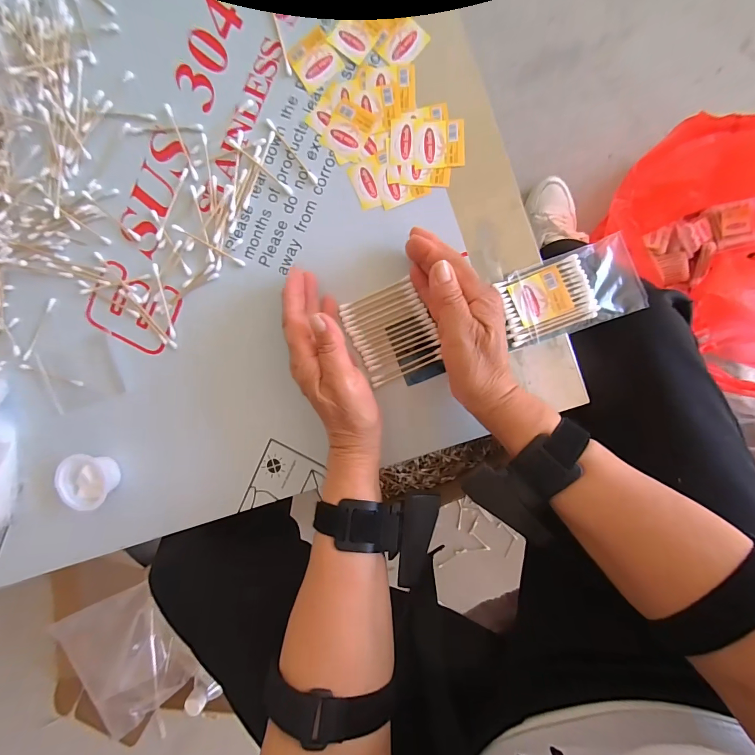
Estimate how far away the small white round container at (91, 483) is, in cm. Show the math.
Edges: (53, 481), (120, 481)
True span ≈ 6.7 cm
Span in the image = 120 − 53 = 67 px
Focal length ≈ 380 px
Depth = focal length × true span / span in the image = 380 × 6.7 / 67 = 38.0 cm
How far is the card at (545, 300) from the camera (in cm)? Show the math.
Edges: (515, 308), (566, 286)
True span ≈ 4.7 cm
Span in the image = √((566 − 515)² + (308 − 286)²) = 56 px
Depth = focal length × true span / span in the image = 380 × 4.7 / 56 = 31.9 cm
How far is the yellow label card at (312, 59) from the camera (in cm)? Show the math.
Edges: (300, 40), (330, 82)
True span ≈ 4.6 cm
Span in the image = √((330 − 300)² + (82 − 40)²) = 52 px
Depth = focal length × true span / span in the image = 380 × 4.6 / 52 = 33.6 cm
